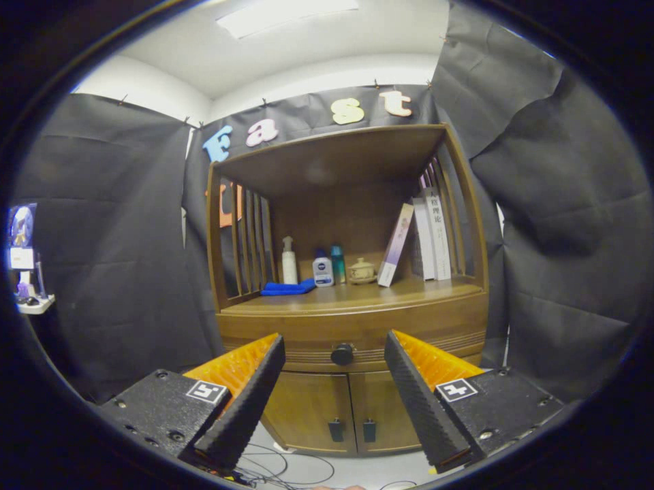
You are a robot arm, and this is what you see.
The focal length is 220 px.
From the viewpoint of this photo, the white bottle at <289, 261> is 0.71 m away.
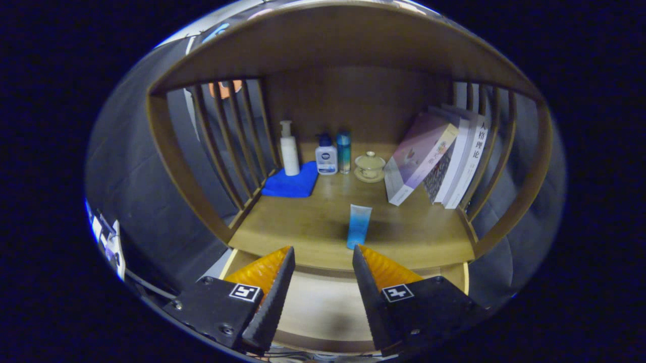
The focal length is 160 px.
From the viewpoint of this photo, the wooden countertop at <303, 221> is 0.34 m away.
